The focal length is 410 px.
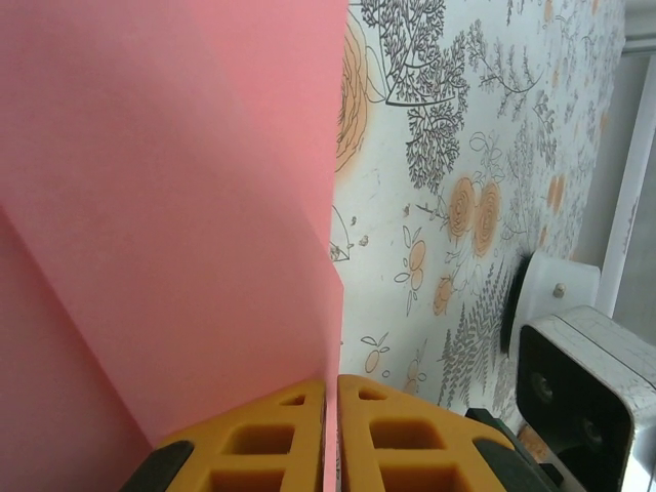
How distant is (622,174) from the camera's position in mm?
605

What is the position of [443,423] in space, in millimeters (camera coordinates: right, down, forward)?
(20, 30, 68)

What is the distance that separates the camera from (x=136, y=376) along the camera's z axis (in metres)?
0.063

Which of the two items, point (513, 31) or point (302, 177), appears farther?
point (513, 31)

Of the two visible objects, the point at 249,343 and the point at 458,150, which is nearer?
the point at 249,343

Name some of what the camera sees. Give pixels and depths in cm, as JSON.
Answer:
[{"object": "paper", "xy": [174, 205], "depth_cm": 6.3}]

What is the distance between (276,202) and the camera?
76mm

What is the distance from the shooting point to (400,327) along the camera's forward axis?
15.0 cm

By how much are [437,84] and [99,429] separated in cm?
13.5

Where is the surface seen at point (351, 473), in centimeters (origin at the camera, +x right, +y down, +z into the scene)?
(0.4, 3.1, 5.6)

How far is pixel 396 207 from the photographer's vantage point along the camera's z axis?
0.131m

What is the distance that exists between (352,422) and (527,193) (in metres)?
0.251

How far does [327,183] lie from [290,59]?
0.027 m

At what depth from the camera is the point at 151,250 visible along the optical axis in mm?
61

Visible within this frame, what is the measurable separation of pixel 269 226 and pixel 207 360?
0.026m

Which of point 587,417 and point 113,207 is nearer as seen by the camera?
point 113,207

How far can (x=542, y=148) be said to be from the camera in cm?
28.6

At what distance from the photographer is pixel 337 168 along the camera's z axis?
0.102m
